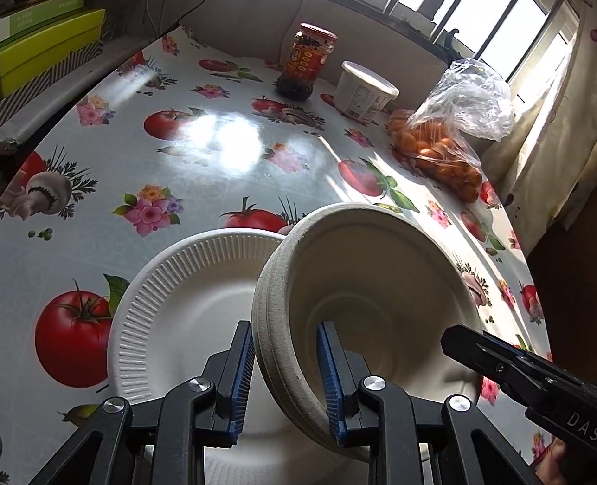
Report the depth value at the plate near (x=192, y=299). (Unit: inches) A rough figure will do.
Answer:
6 inches
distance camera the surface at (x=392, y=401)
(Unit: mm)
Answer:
69 millimeters
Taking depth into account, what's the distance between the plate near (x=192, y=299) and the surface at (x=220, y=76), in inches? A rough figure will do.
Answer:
16 inches
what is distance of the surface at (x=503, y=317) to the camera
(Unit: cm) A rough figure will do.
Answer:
32 centimeters
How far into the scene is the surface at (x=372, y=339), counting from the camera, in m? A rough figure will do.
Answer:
0.17 meters
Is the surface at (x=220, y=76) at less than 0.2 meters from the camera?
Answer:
No
